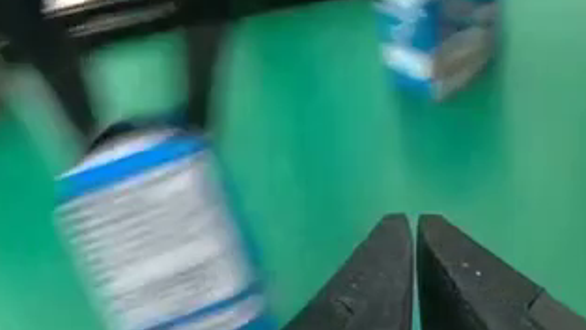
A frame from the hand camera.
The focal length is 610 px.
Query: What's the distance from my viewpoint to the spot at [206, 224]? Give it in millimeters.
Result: 173 mm
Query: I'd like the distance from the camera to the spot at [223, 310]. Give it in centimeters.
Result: 17.9 cm
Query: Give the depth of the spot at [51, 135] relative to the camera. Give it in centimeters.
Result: 48.2 cm
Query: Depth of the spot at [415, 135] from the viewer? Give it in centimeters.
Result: 38.5 cm
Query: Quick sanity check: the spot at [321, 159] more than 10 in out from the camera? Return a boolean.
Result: true
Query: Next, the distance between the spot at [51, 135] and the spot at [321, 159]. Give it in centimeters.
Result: 22.3 cm
